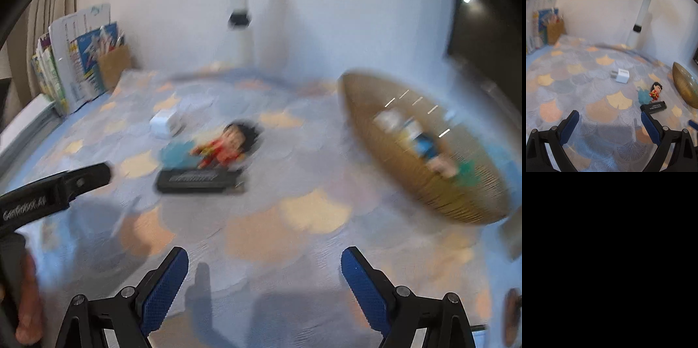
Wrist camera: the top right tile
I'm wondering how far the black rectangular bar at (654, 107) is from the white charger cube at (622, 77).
Looks like 4.0 inches.

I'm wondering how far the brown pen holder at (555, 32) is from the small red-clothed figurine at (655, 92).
Looks like 18.3 inches.

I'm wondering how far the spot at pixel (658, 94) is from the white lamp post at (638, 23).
Looks like 10.4 inches.

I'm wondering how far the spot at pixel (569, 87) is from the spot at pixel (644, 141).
Looks like 7.3 inches.

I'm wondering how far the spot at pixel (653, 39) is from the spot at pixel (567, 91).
Looks like 16.7 inches.

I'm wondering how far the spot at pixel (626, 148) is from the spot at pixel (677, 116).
Looks like 7.2 inches.

